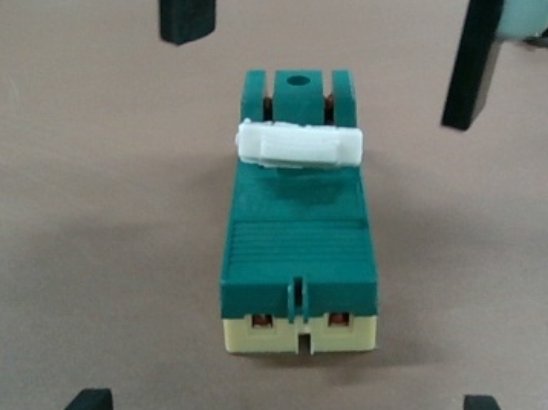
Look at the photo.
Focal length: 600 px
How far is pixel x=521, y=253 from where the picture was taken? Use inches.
The depth is 8.0 inches.
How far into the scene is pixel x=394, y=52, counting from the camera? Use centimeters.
About 36.2 centimeters.
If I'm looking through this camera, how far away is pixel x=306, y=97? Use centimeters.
Approximately 20.6 centimeters.
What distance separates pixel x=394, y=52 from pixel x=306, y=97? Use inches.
Roughly 7.0 inches in a straight line.
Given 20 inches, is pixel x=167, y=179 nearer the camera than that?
Yes.
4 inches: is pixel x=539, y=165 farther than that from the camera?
Yes.
